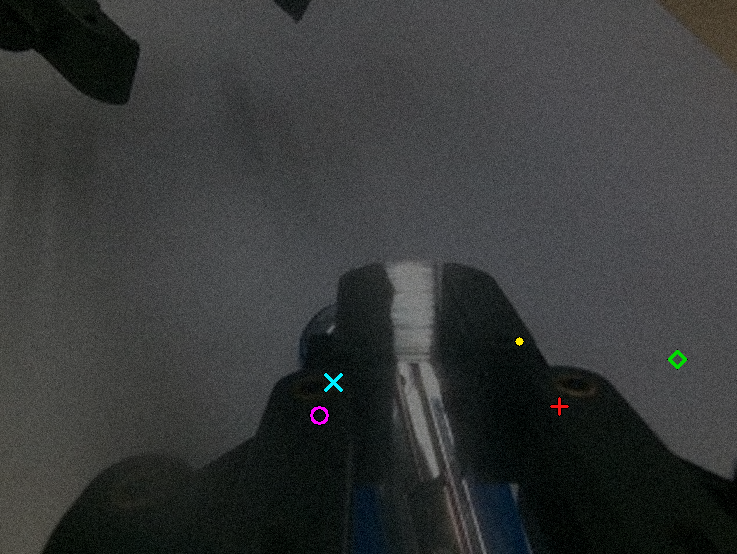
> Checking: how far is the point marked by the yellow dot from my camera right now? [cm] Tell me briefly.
It's 7.5 cm away.
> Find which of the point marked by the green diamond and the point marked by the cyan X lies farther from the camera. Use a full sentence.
The more distant is the point marked by the green diamond.
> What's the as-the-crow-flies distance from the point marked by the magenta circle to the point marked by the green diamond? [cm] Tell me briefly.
The distance is about 16.6 cm.
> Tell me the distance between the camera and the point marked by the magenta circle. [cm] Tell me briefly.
That's 6.4 cm.
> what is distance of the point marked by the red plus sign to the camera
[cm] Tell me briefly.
It's roughly 6.3 cm from the lens.
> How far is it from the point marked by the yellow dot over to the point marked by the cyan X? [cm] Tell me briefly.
I'd say 2.8 cm.
